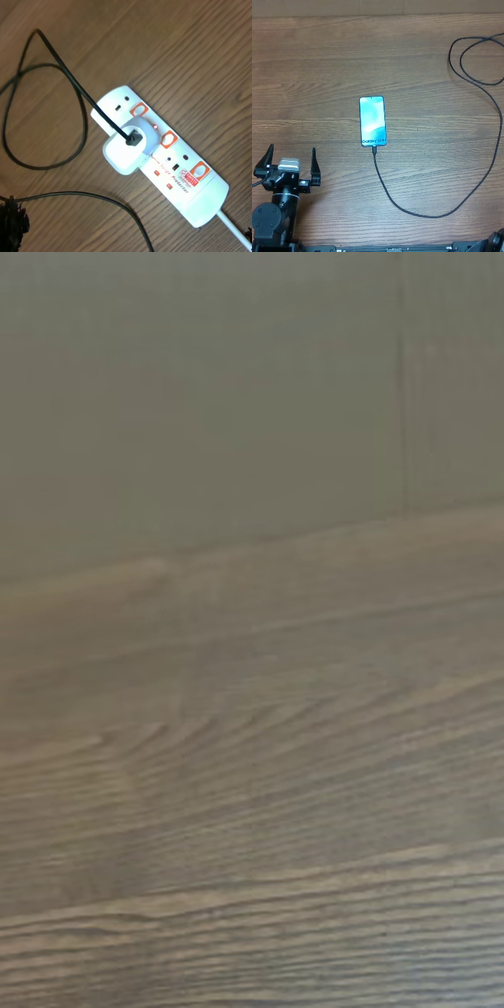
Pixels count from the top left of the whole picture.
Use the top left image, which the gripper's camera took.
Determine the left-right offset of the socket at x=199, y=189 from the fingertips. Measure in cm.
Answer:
6.8 cm right to line up with the socket at x=199, y=189.
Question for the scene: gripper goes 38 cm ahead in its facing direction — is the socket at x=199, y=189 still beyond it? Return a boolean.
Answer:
False
